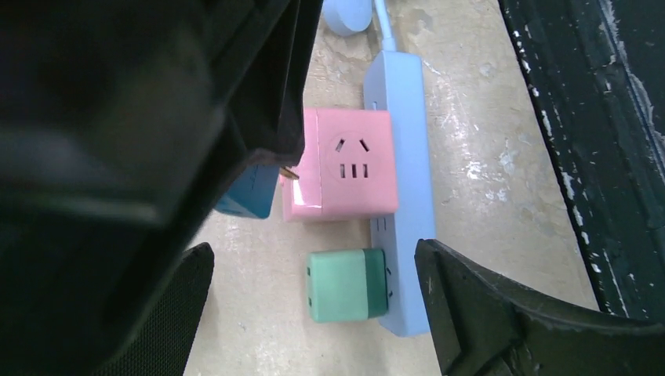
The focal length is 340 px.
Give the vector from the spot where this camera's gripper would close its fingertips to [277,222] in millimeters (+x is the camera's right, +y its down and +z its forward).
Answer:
(-36, -2, 97)

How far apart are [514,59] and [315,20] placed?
206 mm

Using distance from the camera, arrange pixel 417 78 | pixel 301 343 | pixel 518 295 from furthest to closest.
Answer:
pixel 301 343
pixel 417 78
pixel 518 295

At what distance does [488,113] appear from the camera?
0.242 m

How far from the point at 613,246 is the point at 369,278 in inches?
6.46

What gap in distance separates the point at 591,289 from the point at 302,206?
0.654 feet

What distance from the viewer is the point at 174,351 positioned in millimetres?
107

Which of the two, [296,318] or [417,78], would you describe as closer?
[417,78]

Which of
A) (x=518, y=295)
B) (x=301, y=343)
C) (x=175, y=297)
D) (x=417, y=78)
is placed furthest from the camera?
(x=301, y=343)

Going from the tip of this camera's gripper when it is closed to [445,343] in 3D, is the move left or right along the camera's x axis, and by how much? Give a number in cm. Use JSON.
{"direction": "right", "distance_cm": 4.4}

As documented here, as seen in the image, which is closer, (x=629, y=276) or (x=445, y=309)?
(x=445, y=309)

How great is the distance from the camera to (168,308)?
0.341ft

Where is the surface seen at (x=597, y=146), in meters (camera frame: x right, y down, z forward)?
(0.178, -0.030, 0.228)

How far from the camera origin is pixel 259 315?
0.781 feet

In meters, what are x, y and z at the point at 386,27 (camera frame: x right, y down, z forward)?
(0.035, -0.117, 0.240)

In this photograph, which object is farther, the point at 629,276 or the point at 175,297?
the point at 629,276

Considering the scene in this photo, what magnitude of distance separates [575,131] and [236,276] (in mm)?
259

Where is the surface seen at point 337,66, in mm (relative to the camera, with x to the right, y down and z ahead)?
(0, -96, 258)

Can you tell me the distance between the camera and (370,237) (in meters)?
0.238

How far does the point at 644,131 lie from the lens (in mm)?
225

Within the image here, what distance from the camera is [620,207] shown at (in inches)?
8.70

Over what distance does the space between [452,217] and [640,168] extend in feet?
0.417

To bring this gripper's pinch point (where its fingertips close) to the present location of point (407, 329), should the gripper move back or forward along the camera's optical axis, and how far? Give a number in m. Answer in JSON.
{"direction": "forward", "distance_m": 0.038}

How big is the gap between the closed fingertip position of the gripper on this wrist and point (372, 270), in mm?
65

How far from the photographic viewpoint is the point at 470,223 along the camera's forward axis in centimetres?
23.3

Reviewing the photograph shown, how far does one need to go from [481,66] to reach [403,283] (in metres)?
0.170

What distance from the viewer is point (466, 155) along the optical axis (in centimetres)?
24.0
